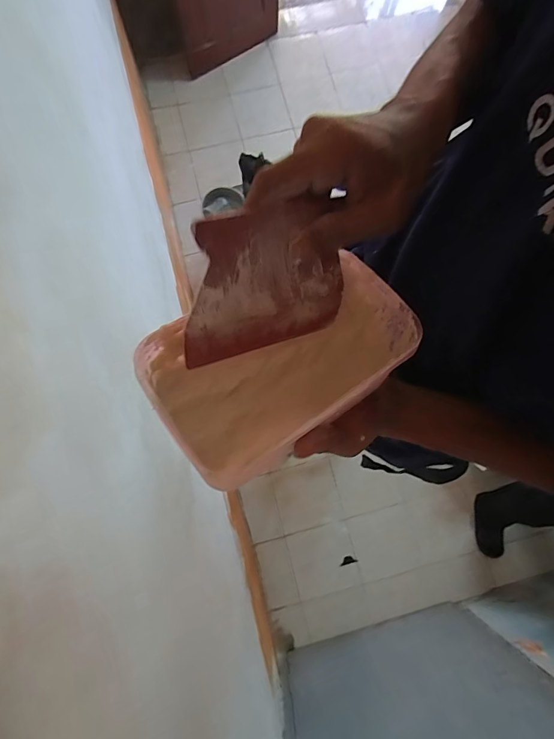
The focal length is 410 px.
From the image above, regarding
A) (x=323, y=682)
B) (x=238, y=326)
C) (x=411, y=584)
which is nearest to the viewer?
(x=238, y=326)

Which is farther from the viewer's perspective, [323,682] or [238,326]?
[323,682]

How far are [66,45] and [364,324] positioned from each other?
48.49 inches

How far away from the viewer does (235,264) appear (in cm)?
23.8

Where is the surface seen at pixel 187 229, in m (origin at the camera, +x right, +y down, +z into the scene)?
(-0.449, -0.701, 2.040)

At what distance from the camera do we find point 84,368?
5.074ft

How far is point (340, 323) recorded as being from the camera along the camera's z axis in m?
0.33

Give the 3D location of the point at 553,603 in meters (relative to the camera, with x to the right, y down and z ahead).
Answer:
(1.112, 0.940, 1.642)

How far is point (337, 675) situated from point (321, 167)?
5.849ft

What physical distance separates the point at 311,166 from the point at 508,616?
1985 millimetres

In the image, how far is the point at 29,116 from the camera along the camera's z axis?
1132 millimetres

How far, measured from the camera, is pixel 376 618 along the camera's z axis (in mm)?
1772

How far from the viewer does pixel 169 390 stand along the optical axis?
0.29 meters

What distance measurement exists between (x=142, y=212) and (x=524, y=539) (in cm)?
218.9

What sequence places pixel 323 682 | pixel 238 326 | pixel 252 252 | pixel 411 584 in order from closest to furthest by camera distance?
pixel 252 252, pixel 238 326, pixel 323 682, pixel 411 584

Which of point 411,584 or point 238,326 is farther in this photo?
point 411,584

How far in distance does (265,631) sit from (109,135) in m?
1.92

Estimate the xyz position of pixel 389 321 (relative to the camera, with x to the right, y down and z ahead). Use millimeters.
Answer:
(86, -37, 314)

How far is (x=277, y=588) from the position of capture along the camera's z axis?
1.79 m

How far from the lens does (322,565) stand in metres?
1.84

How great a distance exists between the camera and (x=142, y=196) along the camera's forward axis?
160.7 cm

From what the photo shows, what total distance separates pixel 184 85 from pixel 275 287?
8.527ft

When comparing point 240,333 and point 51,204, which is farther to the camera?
point 51,204
